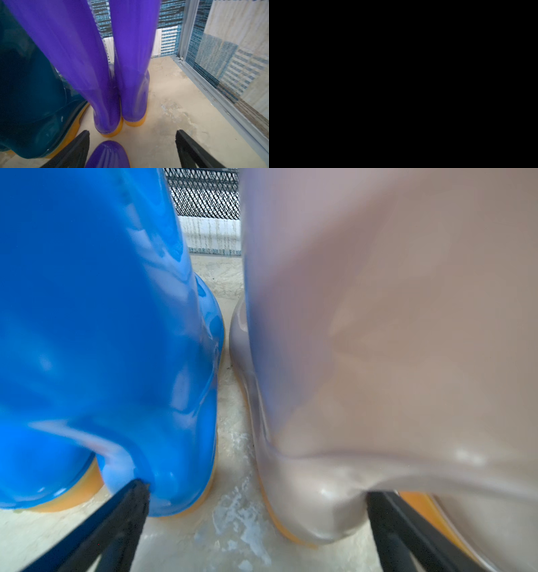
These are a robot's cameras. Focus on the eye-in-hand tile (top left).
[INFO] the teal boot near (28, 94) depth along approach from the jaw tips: 5.9 centimetres
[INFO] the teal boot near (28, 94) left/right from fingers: left: 16.1 centimetres
